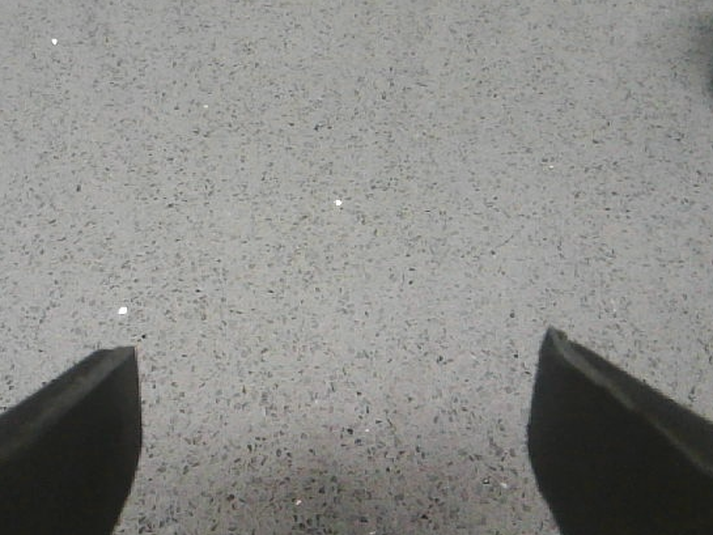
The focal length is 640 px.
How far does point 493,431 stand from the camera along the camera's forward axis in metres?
0.27

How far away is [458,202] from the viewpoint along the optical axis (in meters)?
0.33

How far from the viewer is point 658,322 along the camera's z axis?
0.981ft

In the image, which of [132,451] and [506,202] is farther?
[506,202]

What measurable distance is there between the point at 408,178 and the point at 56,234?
177 mm

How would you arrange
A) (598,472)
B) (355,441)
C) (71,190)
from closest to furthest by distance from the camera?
1. (598,472)
2. (355,441)
3. (71,190)

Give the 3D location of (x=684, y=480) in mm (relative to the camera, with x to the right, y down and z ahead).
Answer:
(37, 24, 76)

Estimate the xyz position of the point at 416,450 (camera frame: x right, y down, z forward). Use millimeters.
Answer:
(24, 75, 268)

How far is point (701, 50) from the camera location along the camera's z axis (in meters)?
0.39

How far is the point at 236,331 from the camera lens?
0.29 meters

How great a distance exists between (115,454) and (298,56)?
0.31 metres

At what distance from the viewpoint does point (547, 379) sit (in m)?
0.11

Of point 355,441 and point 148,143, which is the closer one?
point 355,441

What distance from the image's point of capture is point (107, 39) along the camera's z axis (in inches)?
14.76

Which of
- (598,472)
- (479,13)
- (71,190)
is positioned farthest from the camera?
(479,13)

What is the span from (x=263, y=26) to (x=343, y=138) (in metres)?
0.10

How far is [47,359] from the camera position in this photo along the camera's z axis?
279 millimetres

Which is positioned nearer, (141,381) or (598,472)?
(598,472)

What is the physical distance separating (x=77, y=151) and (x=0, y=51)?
3.74 inches

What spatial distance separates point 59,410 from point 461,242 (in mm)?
250

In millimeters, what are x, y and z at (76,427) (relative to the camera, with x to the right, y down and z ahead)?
(-38, 21, 87)

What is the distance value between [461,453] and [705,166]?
20.5cm

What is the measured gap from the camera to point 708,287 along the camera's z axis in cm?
30.9
